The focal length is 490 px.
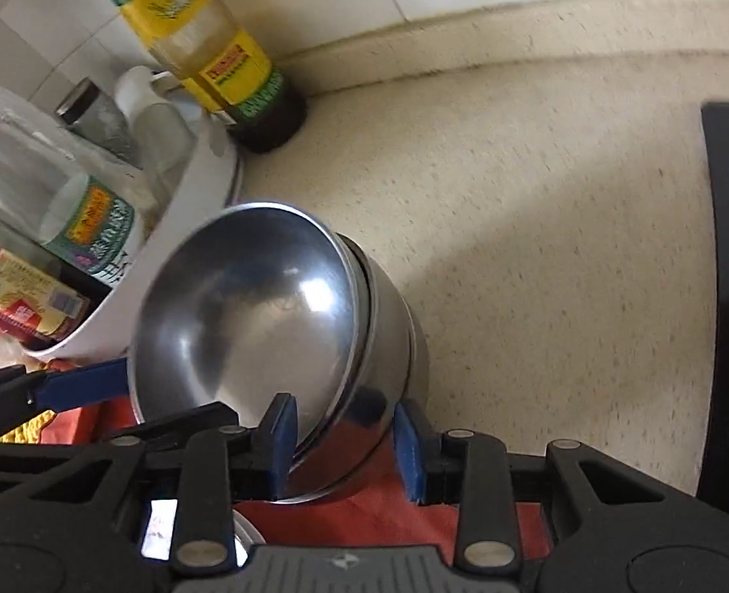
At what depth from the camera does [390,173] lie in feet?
1.064

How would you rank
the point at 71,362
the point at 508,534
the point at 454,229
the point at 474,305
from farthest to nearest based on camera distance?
the point at 71,362, the point at 454,229, the point at 474,305, the point at 508,534

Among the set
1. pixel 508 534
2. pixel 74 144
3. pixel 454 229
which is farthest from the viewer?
pixel 74 144

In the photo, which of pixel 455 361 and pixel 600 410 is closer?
pixel 600 410

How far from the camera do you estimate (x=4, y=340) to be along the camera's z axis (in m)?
0.362

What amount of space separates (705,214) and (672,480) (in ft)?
0.432

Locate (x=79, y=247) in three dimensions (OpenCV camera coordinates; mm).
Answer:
(-192, -33, 291)

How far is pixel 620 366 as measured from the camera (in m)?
0.196

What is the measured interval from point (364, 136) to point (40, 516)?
1.124 feet

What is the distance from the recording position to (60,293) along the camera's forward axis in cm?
32.7

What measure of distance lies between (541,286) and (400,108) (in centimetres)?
19.3

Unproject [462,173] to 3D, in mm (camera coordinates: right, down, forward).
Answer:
(61, -76, 294)

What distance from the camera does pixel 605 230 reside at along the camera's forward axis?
0.230 metres

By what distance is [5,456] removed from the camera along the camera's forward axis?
113mm

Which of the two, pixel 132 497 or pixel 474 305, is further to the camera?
pixel 474 305

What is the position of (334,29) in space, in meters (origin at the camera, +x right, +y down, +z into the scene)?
(-0.022, -0.218, 0.360)

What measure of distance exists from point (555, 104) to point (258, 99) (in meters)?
0.226

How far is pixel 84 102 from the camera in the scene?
1.412ft

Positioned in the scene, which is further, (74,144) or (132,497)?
(74,144)

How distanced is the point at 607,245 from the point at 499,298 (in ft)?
0.207

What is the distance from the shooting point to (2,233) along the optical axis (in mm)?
287

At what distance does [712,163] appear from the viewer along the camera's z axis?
8.14 inches

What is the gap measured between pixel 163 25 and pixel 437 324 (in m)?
0.279
